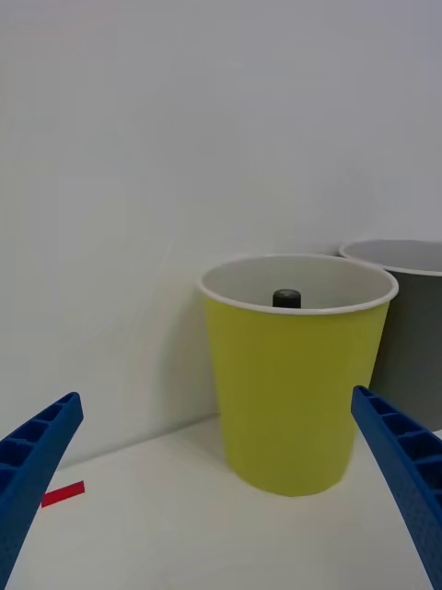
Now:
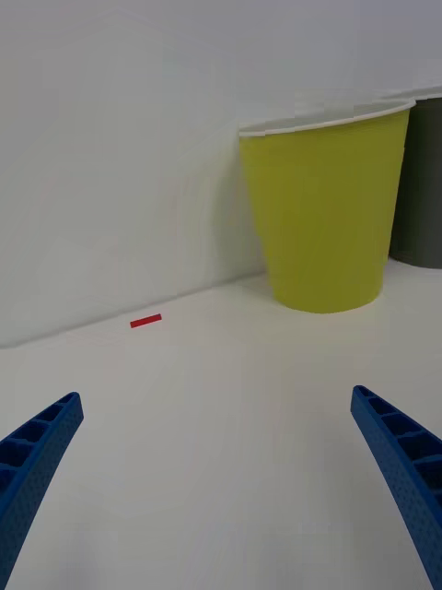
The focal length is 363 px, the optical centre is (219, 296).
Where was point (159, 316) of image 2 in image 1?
[81, 486]
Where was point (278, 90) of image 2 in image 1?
[243, 232]
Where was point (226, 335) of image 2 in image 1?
[169, 530]
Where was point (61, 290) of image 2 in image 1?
out of view
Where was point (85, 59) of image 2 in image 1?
[23, 181]
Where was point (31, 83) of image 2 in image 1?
out of view
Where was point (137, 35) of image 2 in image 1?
[94, 163]
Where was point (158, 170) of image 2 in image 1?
[100, 307]
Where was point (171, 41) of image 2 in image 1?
[134, 173]
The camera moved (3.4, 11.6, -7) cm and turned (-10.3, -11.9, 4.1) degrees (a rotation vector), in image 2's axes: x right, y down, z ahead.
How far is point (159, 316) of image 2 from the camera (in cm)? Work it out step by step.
In image 1: (81, 486)
Lens distortion: small
Corrected for the turn = (81, 486) rotated by (10.3, 11.9, -4.1) degrees = (179, 408)
Shift in y = 408 - 316 = 92 px
Pixels from centre = 408 - 296 = 112 px
Depth = (focal length * move down - pixels from centre * move ahead) / shift = (363 * 11.6 - 112 * (-7)) / 92 = (4210.8 - (-784)) / 92 = 4994.8 / 92 = 54.3 cm
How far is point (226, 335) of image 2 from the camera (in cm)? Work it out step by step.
In image 1: (169, 530)
Lens distortion: small
Corrected for the turn = (169, 530) rotated by (10.3, 11.9, -4.1) degrees = (259, 446)
Shift in y = 446 - 335 = 111 px
Pixels from centre = 446 - 296 = 150 px
Depth = (focal length * move down - pixels from centre * move ahead) / shift = (363 * 11.6 - 150 * (-7)) / 111 = (4210.8 - (-1050)) / 111 = 5260.8 / 111 = 47.4 cm
